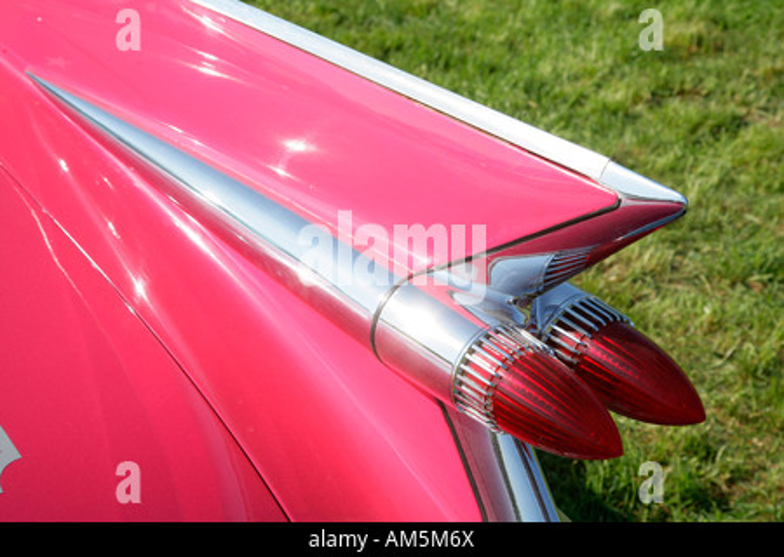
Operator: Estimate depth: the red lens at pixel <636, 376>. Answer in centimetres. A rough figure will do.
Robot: 95 cm, roughly.
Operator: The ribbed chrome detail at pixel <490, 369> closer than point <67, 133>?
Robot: Yes
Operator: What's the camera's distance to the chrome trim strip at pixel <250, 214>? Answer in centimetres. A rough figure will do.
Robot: Somewhere near 98 cm.
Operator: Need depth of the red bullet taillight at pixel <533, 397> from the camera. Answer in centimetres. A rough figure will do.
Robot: Maybe 86 cm.
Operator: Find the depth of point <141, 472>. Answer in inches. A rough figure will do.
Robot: About 36 in from the camera.
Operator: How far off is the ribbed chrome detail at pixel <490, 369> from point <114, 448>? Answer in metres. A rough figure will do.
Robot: Approximately 0.31 m.
